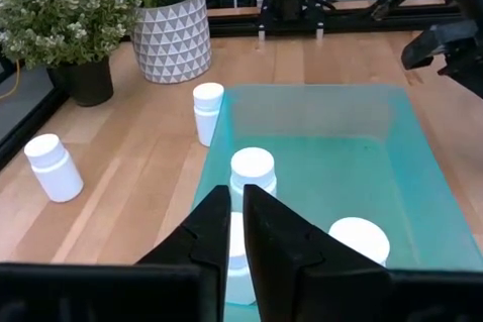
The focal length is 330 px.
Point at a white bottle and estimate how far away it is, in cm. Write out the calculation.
Location: (46, 153)
Edges: (38, 136), (69, 199)
Apparent size = sqrt((69 - 38)^2 + (199 - 136)^2) = 70 px
True size ≈ 7.8 cm
Distance = focal length * true size / apparent size = 330 * 7.8 / 70 = 36.8 cm
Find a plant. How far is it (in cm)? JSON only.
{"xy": [63, 18], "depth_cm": 40.0}
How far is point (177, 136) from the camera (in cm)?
43.8
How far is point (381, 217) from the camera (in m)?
0.30
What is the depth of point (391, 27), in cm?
59.8
